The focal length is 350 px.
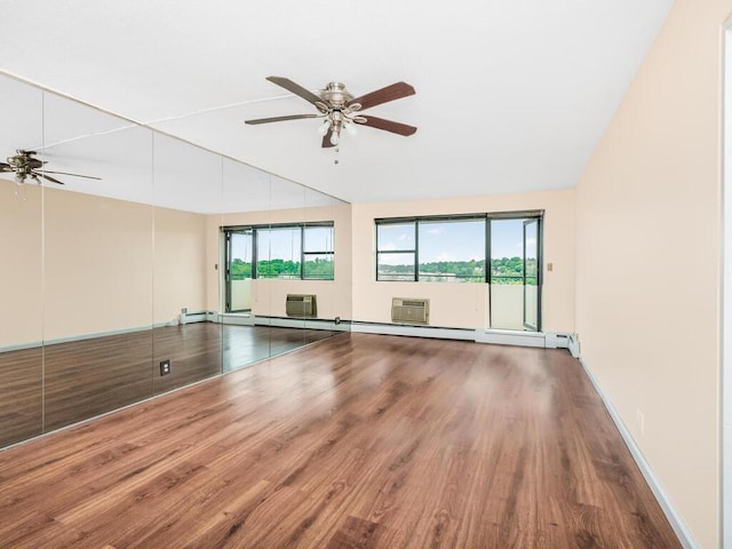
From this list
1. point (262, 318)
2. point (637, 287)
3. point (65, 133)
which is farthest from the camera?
point (262, 318)

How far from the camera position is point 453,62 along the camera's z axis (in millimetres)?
2328

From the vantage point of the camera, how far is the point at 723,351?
1370 millimetres

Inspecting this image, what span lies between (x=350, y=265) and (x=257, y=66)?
5067 mm

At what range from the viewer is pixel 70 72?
97.7 inches

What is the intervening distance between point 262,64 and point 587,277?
173 inches

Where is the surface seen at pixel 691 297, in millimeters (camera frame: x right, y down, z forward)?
(1523, 110, 1636)

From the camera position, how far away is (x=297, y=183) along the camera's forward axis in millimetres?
5656

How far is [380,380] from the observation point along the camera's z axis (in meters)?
4.18

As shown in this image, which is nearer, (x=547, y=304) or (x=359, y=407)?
(x=359, y=407)

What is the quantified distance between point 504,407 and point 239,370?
318cm

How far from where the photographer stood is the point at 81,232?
2.93 metres

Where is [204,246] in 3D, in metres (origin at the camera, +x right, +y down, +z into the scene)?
(-1.89, -0.33, 4.08)

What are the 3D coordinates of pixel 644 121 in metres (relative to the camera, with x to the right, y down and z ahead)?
(1.85, -1.01, 2.32)

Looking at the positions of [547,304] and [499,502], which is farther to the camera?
[547,304]

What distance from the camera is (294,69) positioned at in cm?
243

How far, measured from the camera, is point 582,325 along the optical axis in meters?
4.92

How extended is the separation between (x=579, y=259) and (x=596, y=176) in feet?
5.66

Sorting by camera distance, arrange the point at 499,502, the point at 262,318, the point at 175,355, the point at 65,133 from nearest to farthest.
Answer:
the point at 499,502 < the point at 65,133 < the point at 175,355 < the point at 262,318

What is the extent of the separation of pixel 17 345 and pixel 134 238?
122 centimetres

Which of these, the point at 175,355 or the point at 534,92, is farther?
the point at 175,355

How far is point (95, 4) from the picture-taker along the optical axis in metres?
1.86

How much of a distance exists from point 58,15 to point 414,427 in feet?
11.7
